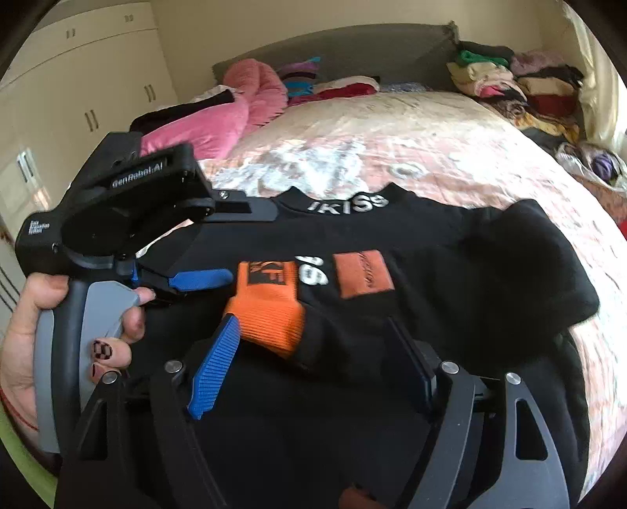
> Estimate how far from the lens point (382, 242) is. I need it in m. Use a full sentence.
The depth of point (382, 242) is 0.215 metres.
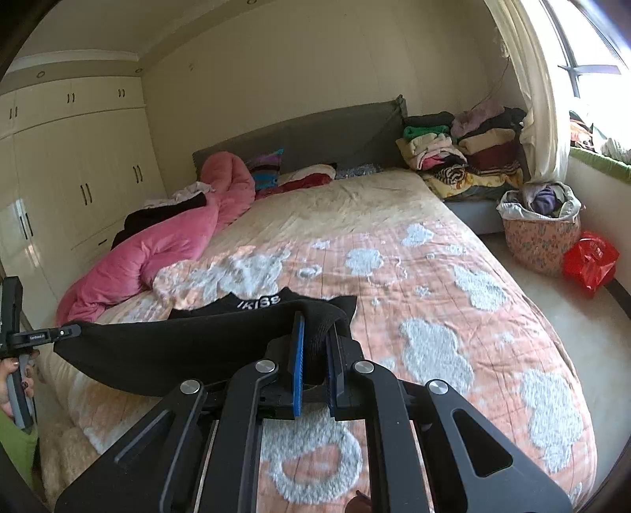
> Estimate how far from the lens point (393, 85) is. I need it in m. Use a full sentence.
The depth of point (393, 85) is 1.719 metres.
